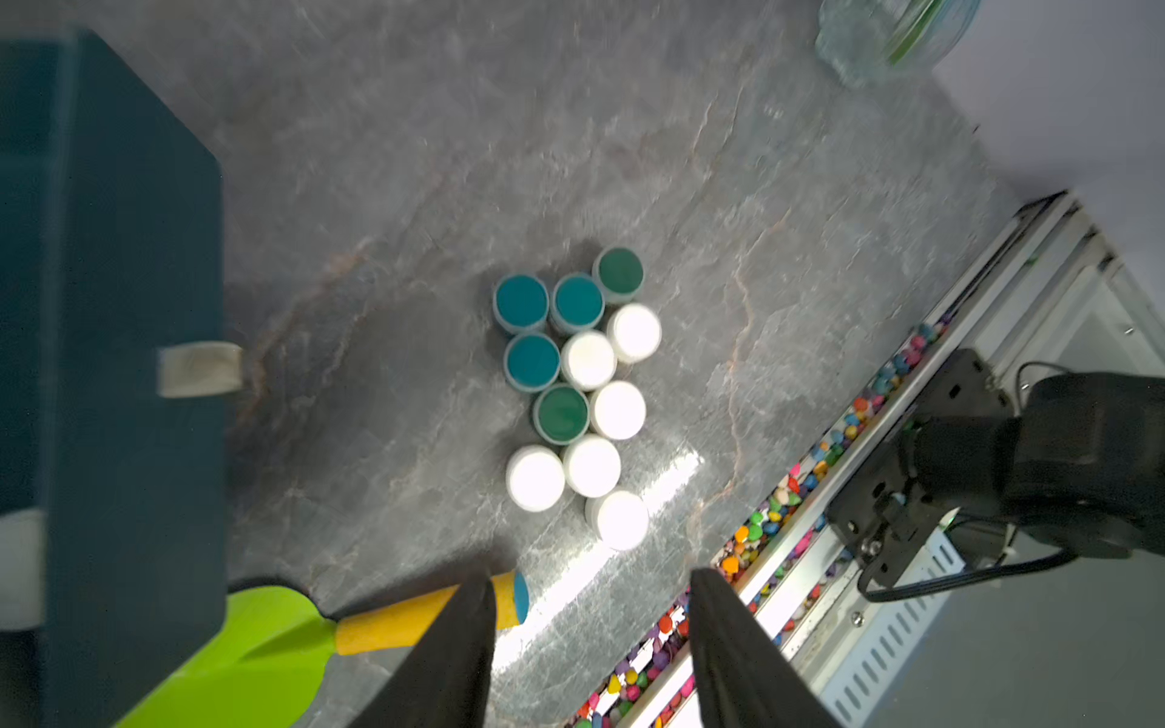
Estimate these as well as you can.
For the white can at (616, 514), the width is 3.4 cm.
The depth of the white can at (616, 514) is 23.9 cm.
